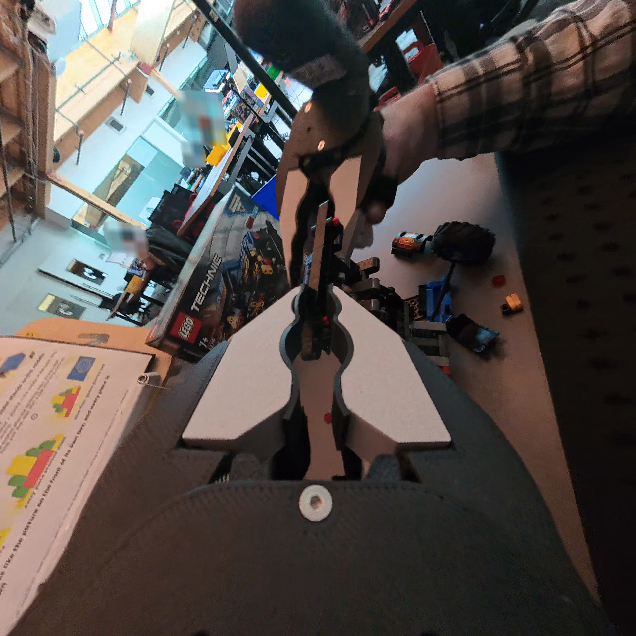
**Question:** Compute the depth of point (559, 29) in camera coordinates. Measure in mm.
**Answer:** I'd say 202 millimetres.

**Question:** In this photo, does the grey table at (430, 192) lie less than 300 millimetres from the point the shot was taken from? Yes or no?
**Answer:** no

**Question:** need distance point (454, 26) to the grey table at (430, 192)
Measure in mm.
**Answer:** I'd say 1641 millimetres.

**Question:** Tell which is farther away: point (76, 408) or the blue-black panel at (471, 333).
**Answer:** The farther one is point (76, 408).

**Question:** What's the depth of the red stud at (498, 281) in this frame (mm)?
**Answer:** About 253 millimetres from the camera.

